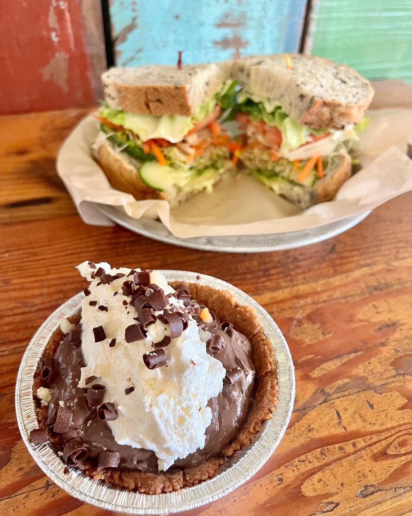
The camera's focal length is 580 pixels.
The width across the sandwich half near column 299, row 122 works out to 4 inches.
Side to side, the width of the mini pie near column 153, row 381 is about 4 inches.
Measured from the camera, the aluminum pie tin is 9 inches away.
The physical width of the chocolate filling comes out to 4 inches.
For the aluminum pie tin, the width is 4 inches.
